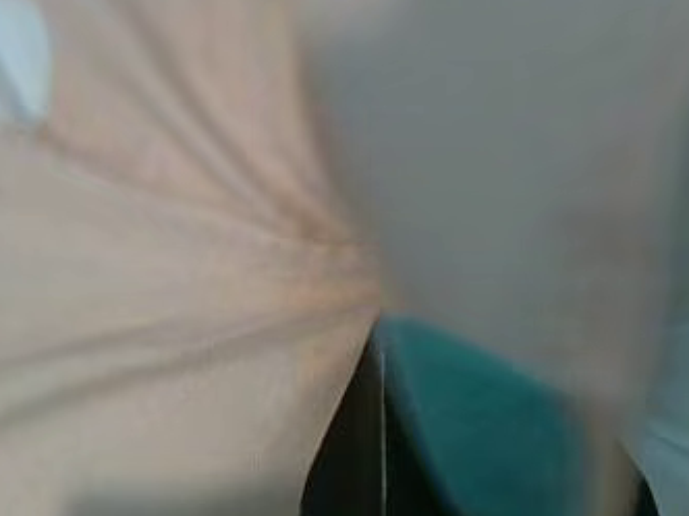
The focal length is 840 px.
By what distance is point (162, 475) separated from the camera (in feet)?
0.389

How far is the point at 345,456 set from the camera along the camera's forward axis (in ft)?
0.255

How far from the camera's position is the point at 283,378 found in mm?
116

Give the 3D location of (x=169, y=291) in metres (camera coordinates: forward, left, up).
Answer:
(0.131, 0.027, -0.005)

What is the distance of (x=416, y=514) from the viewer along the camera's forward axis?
0.072 meters

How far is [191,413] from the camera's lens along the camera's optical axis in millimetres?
122

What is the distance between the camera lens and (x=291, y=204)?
12.8cm

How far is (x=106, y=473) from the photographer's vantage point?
123 millimetres

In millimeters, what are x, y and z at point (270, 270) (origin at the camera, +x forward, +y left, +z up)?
(128, 11, -2)

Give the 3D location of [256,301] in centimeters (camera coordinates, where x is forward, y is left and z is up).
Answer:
(12.8, 1.3, -0.6)

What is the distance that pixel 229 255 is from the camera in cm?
13.1

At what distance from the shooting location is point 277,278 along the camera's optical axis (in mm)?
128
